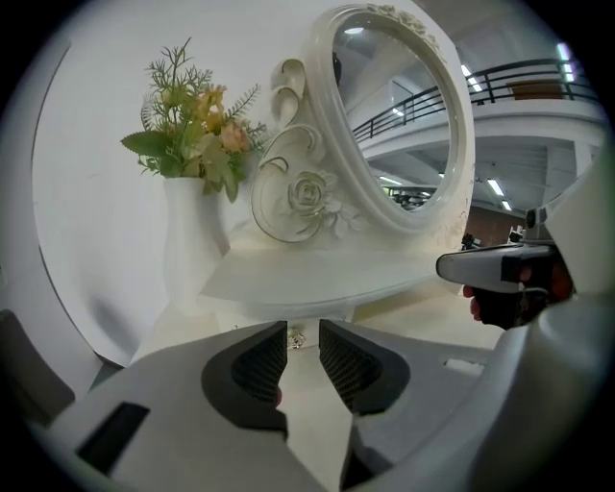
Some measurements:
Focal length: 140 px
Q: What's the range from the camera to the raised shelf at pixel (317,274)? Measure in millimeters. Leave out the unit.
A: 182
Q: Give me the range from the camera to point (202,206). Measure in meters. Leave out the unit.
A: 0.17
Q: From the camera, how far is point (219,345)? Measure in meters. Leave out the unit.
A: 0.06
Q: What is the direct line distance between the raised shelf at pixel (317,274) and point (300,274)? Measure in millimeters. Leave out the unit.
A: 22
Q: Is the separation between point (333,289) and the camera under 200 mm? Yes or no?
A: yes
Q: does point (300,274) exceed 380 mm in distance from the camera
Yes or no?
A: no
